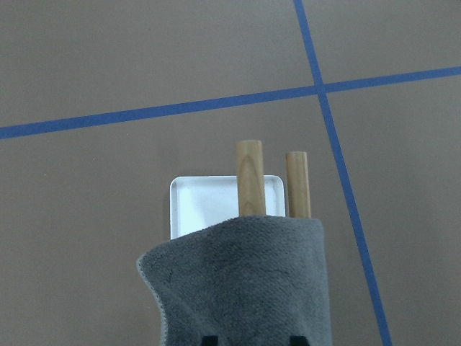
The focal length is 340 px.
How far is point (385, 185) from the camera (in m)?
0.354
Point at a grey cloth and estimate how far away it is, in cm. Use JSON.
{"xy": [242, 280], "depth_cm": 16.0}
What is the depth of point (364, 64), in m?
0.372
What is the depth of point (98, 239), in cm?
28.3
